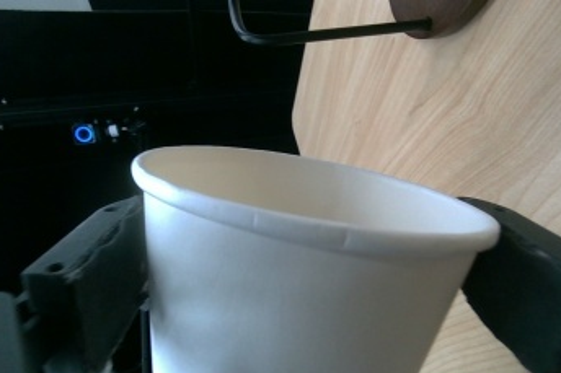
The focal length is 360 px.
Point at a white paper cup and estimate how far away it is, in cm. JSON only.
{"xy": [312, 253], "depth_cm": 5.0}
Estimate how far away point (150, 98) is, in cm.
137.8
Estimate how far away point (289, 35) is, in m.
0.21
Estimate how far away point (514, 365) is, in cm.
20.4
